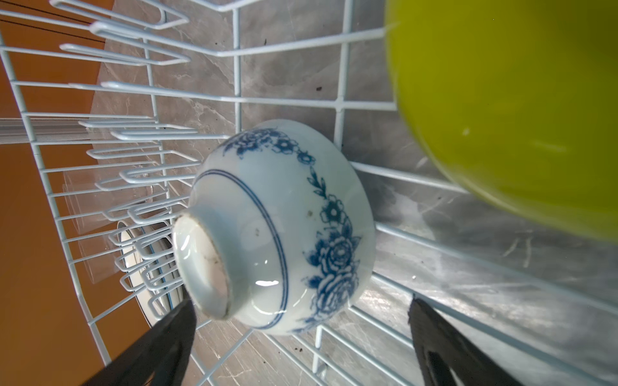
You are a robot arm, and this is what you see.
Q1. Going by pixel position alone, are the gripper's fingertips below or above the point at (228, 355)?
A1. Above.

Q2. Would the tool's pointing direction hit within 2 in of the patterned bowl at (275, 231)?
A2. Yes.

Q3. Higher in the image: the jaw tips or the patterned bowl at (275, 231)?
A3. The patterned bowl at (275, 231).

